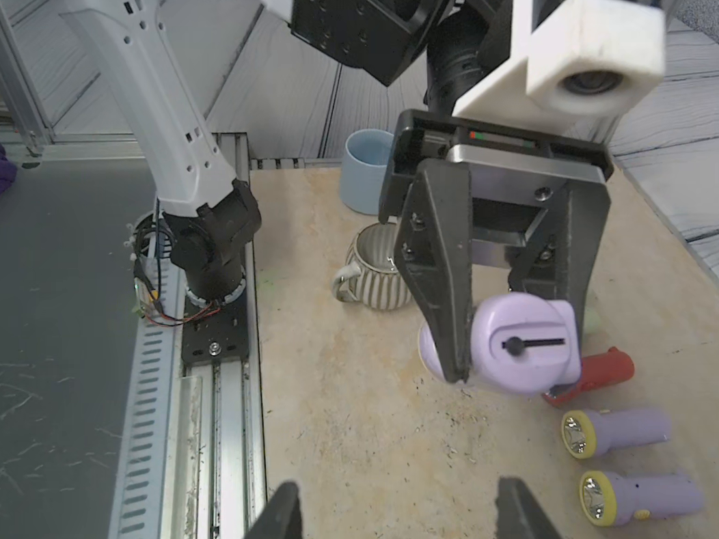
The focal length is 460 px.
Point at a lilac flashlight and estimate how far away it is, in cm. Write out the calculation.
Location: (554, 369)
Endpoints: (471, 342), (577, 346)
Span in the image = √((577 − 471)² + (346 − 342)²) = 106 px
True span ≈ 3.8 cm
Depth = focal length × true span / span in the image = 460 × 3.8 / 106 = 16.5 cm
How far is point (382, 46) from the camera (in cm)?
27.0
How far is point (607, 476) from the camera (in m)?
0.46
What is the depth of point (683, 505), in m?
0.47
